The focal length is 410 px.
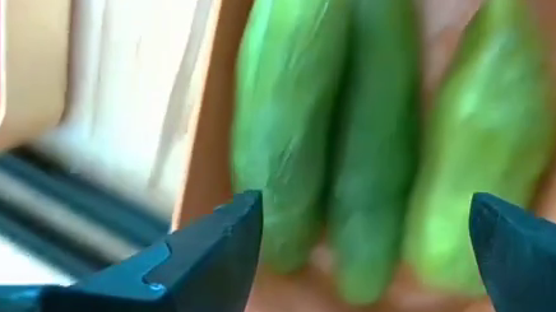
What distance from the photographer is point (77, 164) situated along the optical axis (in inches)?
12.51

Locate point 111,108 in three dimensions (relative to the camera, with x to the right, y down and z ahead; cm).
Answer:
(-11.2, -3.2, 29.0)

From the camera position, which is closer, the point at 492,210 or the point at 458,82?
the point at 492,210

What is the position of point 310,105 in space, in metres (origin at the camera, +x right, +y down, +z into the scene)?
(0.013, -0.021, 0.166)

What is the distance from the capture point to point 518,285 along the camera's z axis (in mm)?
76

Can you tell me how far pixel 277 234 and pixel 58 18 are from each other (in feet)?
0.66

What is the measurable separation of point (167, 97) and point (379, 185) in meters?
0.16

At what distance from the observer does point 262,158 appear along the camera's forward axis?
176 mm

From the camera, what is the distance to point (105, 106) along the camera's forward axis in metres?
0.29

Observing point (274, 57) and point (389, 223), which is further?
point (389, 223)

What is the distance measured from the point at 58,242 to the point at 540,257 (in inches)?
13.57

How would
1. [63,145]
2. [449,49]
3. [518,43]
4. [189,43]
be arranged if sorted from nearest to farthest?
[518,43]
[449,49]
[189,43]
[63,145]

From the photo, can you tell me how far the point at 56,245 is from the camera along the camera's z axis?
334 mm

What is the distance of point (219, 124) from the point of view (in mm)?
185

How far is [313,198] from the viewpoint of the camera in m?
0.19

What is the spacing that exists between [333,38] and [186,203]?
0.10m

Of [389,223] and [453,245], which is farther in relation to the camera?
[389,223]

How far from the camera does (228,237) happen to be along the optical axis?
8.5 centimetres

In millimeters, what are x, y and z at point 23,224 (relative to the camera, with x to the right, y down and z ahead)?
(-197, 53, 342)

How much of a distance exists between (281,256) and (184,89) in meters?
0.12

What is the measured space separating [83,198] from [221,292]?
0.843 feet

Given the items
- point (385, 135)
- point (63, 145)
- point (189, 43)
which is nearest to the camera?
point (385, 135)

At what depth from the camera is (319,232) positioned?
204mm
